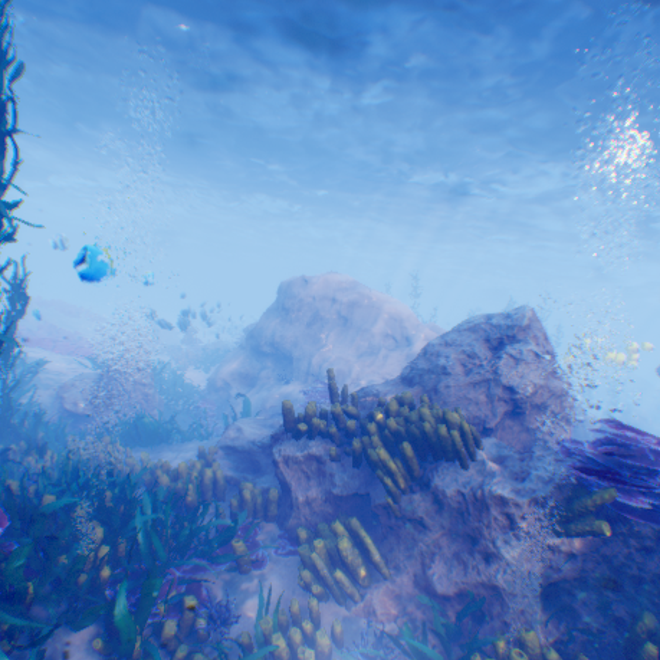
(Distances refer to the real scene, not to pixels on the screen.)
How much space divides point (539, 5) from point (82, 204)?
5981 centimetres

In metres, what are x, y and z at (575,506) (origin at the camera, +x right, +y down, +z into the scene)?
(2.47, 1.79, 4.59)

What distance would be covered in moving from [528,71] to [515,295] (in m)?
65.6

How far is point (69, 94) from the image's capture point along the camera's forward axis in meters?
23.4

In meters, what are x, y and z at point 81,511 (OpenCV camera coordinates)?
(-3.10, 2.26, 5.48)

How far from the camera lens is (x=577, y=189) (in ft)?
81.2

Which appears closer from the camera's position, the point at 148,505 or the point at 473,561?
the point at 473,561

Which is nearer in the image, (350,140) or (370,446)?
(370,446)

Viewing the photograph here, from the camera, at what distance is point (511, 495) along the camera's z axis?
4892 mm

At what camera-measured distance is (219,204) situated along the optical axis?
44336 mm

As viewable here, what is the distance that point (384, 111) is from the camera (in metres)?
19.7

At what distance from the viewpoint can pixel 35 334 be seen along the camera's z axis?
81.7 feet

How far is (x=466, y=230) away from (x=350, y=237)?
49.4 ft

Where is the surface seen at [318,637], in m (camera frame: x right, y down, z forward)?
(-0.12, 3.18, 4.52)

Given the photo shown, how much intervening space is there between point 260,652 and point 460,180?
2616 cm

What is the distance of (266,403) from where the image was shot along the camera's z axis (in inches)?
568

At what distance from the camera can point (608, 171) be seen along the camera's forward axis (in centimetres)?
2195

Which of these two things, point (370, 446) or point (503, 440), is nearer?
point (370, 446)

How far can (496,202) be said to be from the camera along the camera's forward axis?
29161 mm

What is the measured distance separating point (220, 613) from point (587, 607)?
4.01 meters

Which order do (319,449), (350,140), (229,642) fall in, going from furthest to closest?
(350,140) > (319,449) > (229,642)

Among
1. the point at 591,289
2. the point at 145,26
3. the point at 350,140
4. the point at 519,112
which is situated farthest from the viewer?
the point at 591,289

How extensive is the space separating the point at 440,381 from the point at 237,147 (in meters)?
23.9
